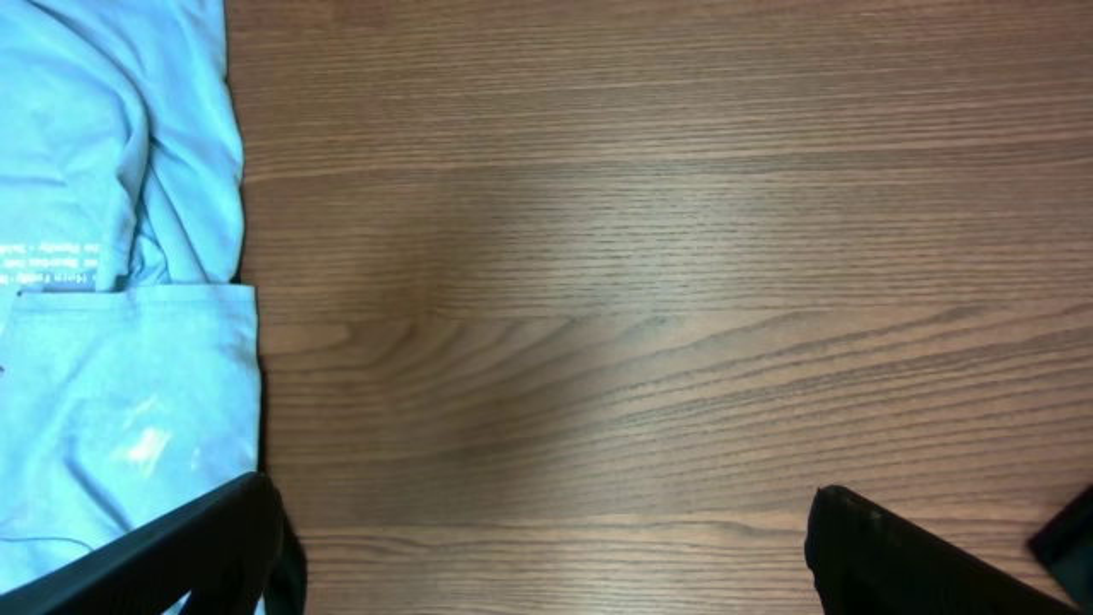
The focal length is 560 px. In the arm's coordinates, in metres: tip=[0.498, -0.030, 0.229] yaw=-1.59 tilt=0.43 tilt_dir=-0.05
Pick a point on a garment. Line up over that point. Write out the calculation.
Garment: pixel (130, 383)
Going straight down, the gripper lands at: (541, 357)
Gap right in the picture ≈ -0.223 m
Gap up in the picture ≈ -0.014 m
Picture right, in the arm's axes = (cos(yaw), sin(yaw)) = (cos(-1.59), sin(-1.59)) = (-0.019, -1.000)
Picture up, in the arm's axes = (-sin(yaw), cos(yaw)) = (1.000, -0.019)
Move = gap right * picture right + gap up * picture up = -0.223 * (-0.019, -1.000) + (-0.014) * (1.000, -0.019) = (-0.010, 0.223) m
Goal = tip + move = (0.498, -0.030) + (-0.010, 0.223) = (0.488, 0.193) m
Length of the move = sqrt((-0.010)^2 + 0.223^2) = 0.223 m
Already lined up (within 0.02 m)? 0.223 >= 0.02, so no
